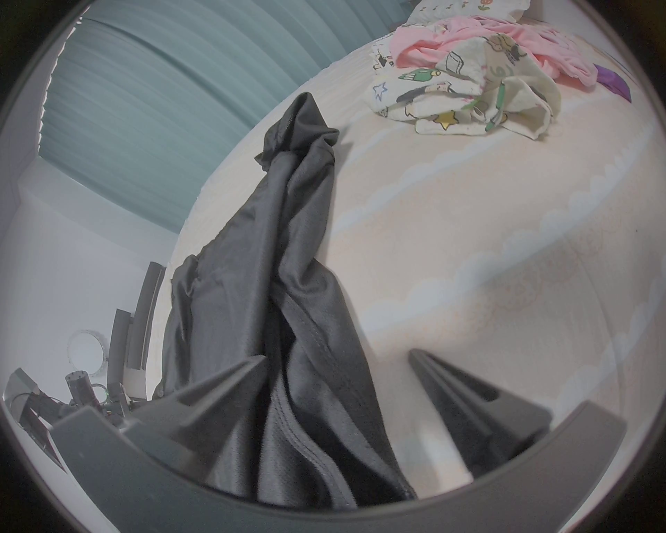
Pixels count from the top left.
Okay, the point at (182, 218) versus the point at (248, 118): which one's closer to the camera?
point at (248, 118)
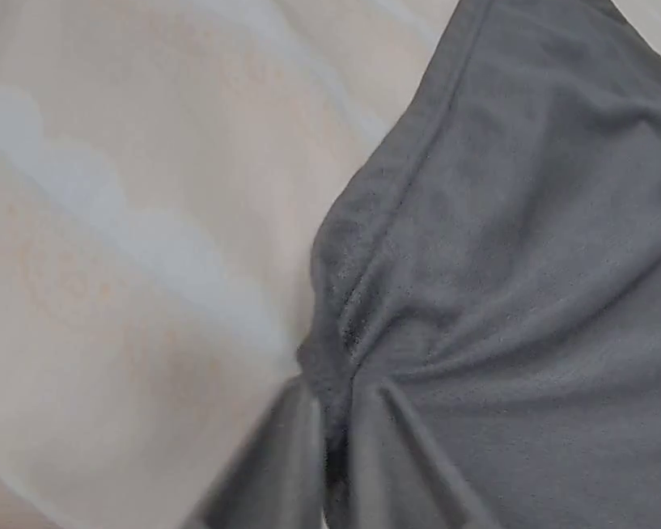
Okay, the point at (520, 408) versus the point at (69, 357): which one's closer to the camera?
point at (69, 357)
